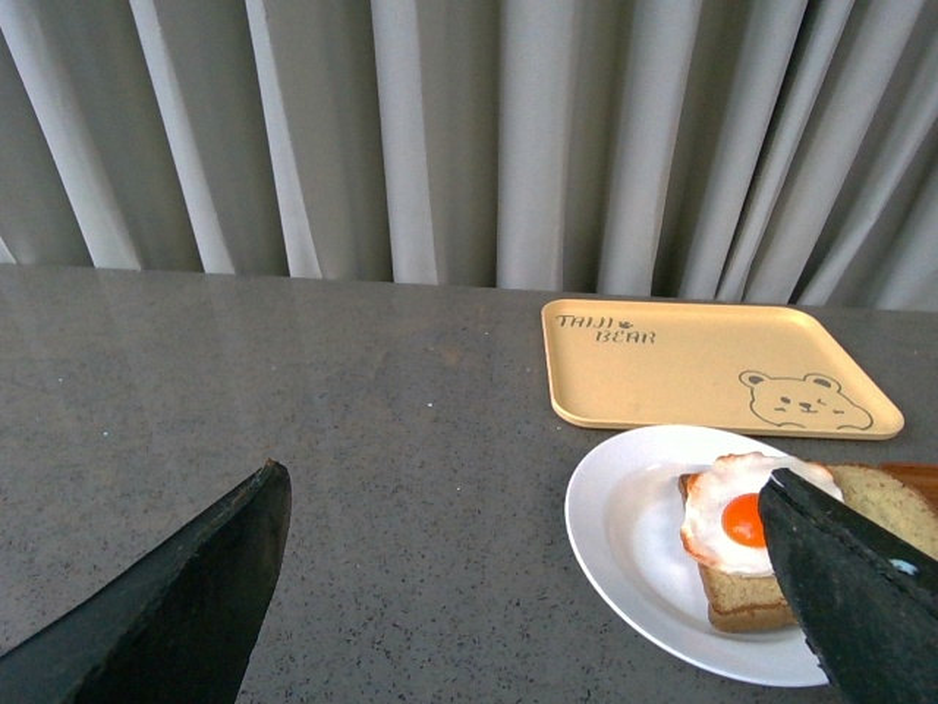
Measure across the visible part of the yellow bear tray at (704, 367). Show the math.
Physical size ≈ 30.3 cm
Edges: (548, 361), (865, 375)
Size in pixels = √((865 - 548)² + (375 - 361)²) = 317 px
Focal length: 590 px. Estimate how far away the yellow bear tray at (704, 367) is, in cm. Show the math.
Depth = focal length × physical size / size in pixels = 590 × 30.3 / 317 = 56.4 cm
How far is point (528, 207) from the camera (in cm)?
65.7
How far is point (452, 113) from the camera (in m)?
0.621
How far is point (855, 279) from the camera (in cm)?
69.2
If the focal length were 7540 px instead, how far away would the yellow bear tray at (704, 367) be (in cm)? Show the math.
Depth = focal length × physical size / size in pixels = 7540 × 30.3 / 317 = 720.7 cm
